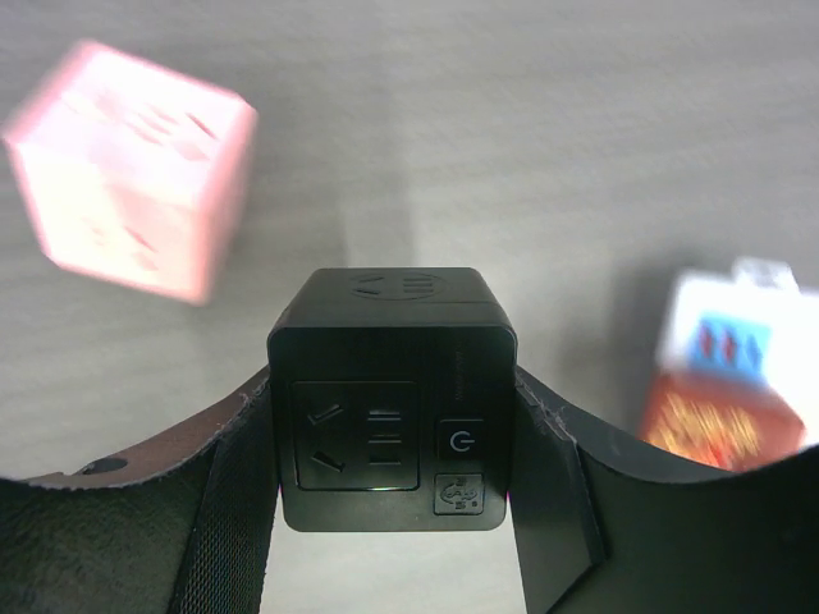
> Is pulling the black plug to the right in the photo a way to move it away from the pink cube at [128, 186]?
yes
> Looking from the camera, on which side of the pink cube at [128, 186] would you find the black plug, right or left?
right
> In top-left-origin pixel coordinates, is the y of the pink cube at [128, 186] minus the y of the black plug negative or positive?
negative
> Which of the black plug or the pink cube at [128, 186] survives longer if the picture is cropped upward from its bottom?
the pink cube
